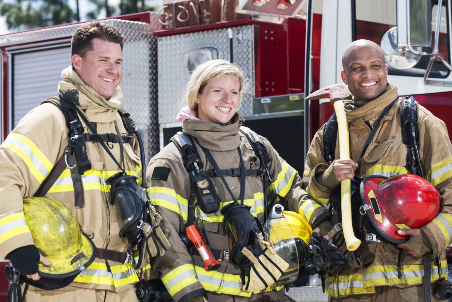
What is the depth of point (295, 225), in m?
6.621
